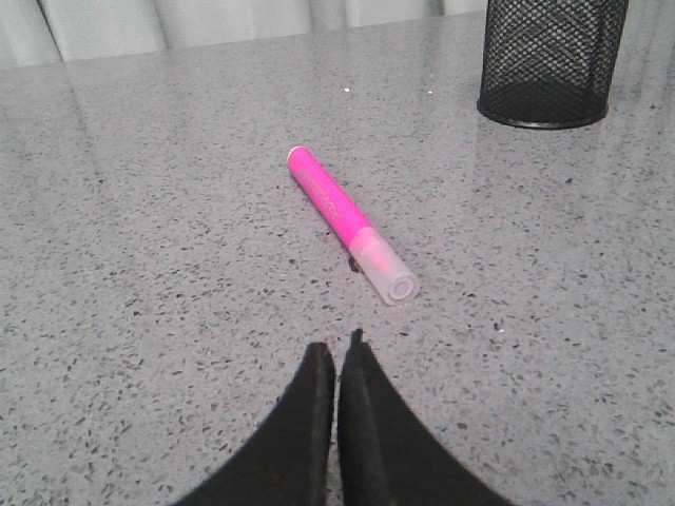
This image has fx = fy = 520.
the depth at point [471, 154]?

Estimated at 30.3 centimeters.

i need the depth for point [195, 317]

The depth is 20.6 centimeters.

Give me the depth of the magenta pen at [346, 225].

23.2 centimeters or so.

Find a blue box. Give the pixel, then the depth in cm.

I can't answer that: there isn't a blue box in the photo.

